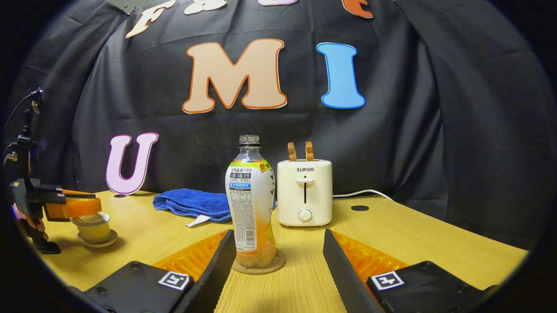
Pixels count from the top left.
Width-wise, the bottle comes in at 2 inches.
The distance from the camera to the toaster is 15 inches.
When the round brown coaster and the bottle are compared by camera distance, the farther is the round brown coaster.
